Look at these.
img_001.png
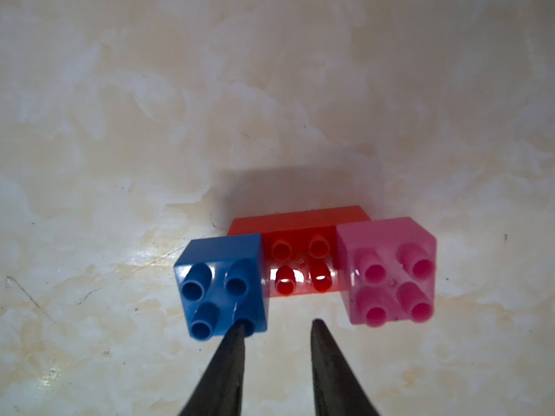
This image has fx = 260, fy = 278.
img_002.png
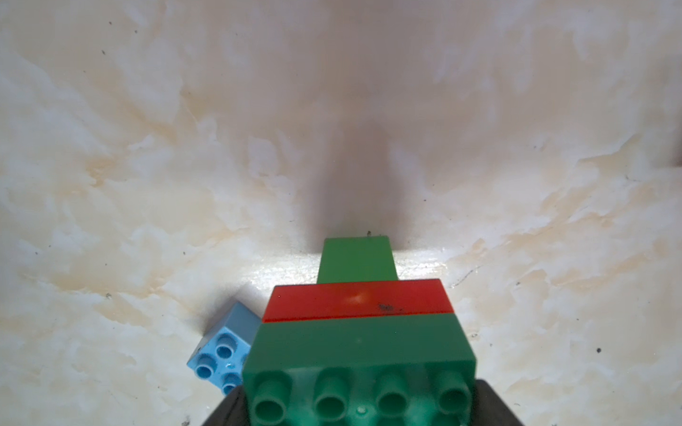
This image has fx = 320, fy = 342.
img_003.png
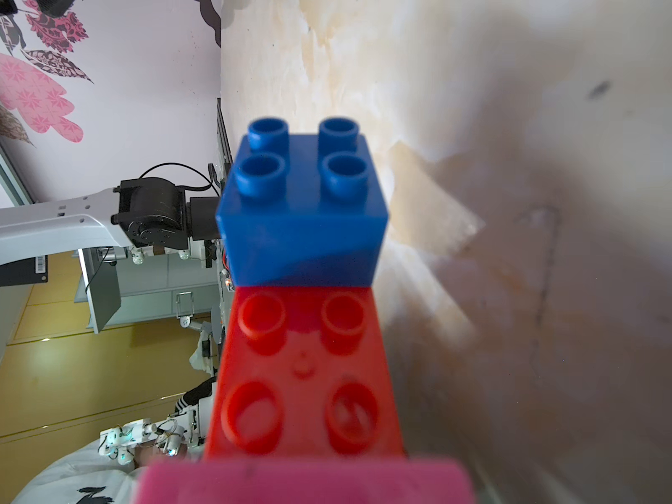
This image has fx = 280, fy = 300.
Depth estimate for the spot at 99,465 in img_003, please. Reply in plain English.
About 78.6 centimetres from the camera.
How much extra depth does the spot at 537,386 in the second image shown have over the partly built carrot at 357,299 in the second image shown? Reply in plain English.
Around 7.9 centimetres, I think.
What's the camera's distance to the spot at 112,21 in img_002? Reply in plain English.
Roughly 13.3 centimetres from the viewpoint.
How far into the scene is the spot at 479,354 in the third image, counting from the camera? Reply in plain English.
Somewhere near 7.6 centimetres.
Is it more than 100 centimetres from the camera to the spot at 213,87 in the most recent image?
no
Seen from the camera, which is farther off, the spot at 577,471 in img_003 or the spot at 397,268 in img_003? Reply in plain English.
The spot at 397,268 in img_003 is further away.
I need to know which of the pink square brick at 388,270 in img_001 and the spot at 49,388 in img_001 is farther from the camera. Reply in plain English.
It's the spot at 49,388 in img_001.
